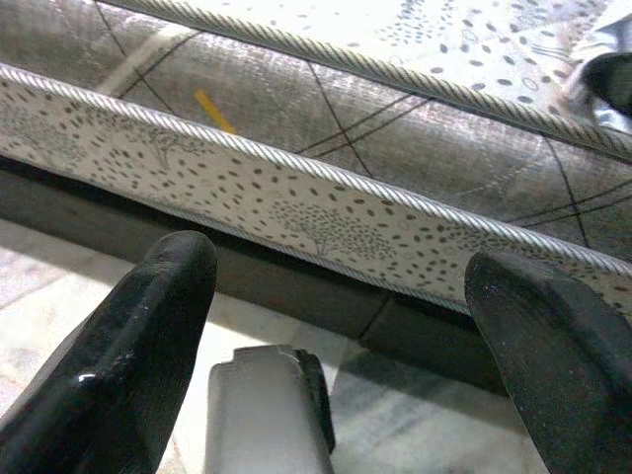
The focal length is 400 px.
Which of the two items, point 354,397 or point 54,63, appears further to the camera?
point 354,397

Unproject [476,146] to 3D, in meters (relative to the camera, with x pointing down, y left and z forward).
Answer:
(-0.050, -0.087, 0.220)

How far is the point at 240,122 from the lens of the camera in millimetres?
257

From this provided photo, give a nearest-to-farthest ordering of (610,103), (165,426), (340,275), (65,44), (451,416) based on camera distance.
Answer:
1. (165,426)
2. (610,103)
3. (65,44)
4. (340,275)
5. (451,416)

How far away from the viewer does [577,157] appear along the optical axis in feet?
0.690

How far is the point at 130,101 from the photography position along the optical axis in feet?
0.892

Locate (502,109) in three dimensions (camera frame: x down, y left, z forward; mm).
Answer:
(-69, -99, 214)

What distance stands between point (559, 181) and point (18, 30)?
1.135ft

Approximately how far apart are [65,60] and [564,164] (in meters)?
0.315

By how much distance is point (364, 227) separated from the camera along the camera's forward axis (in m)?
0.295

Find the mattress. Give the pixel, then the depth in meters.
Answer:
(326, 149), 0.248 meters

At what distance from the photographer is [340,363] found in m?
0.532

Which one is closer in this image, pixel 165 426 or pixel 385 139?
pixel 165 426

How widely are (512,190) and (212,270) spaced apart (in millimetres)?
193

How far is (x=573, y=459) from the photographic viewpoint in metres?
0.065

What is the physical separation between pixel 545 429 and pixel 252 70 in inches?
8.87

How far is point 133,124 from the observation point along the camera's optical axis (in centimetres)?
28.8

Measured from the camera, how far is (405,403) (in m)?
0.519
